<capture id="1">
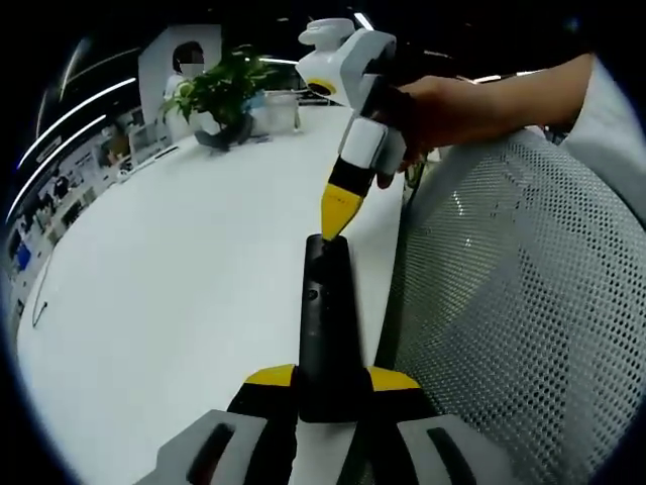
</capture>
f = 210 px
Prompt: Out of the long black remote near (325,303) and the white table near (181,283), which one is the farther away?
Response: white table

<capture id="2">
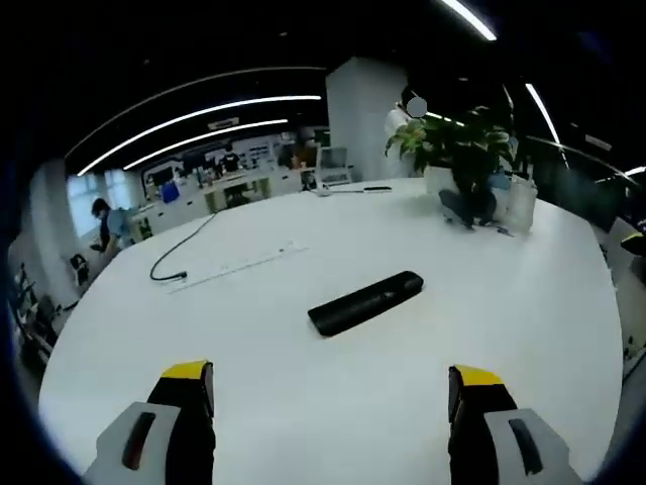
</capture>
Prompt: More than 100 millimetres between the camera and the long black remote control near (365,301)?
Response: yes

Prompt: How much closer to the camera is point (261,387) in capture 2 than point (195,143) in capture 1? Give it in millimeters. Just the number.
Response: 461

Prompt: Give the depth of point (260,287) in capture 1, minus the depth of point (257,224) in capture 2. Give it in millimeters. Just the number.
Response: -411

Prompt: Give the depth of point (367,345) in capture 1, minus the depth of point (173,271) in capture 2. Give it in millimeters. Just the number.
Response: -242

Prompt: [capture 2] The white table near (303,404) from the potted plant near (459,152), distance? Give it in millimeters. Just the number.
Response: 616

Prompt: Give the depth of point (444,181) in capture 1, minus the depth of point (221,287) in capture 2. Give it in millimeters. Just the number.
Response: -132

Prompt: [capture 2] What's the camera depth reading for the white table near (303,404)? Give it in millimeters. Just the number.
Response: 150

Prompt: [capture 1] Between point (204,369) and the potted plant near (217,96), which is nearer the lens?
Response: point (204,369)

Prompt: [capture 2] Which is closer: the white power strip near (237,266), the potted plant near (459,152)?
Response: white power strip

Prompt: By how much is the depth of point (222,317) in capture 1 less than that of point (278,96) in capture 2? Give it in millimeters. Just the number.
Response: 2856

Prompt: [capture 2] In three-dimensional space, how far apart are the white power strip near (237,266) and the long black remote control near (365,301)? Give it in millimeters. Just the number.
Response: 254

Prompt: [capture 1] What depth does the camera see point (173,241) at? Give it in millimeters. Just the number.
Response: 216

